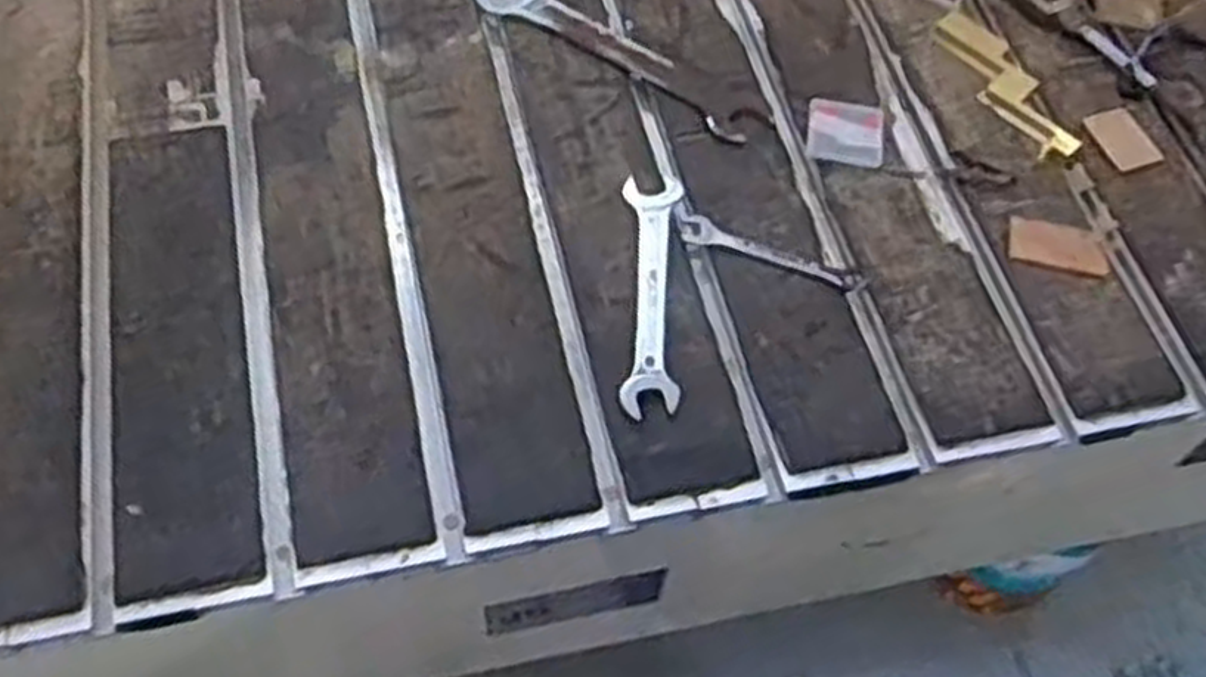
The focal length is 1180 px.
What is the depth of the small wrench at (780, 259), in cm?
81.8
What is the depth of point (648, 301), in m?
0.791
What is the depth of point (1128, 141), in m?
0.899
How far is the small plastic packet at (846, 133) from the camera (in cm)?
88.6
